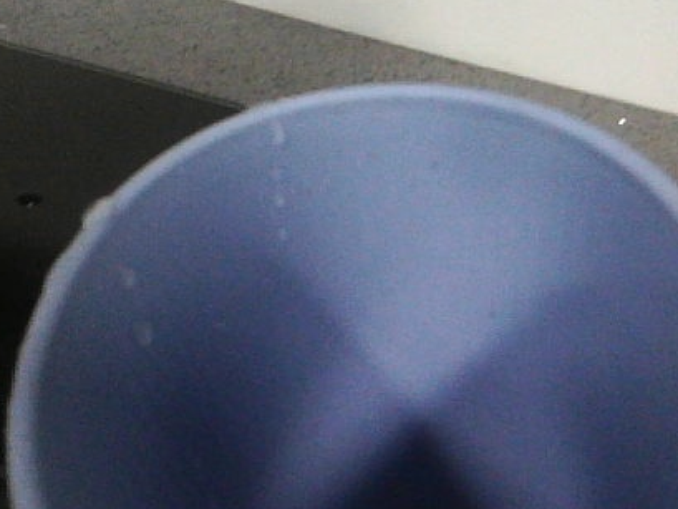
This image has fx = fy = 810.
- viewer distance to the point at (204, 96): 36.2cm.
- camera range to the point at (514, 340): 12.2cm.
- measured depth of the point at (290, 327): 12.7cm.
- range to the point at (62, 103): 34.5cm.
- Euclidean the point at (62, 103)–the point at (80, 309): 27.3cm.
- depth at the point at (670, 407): 8.6cm.
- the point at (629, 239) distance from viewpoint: 9.6cm.
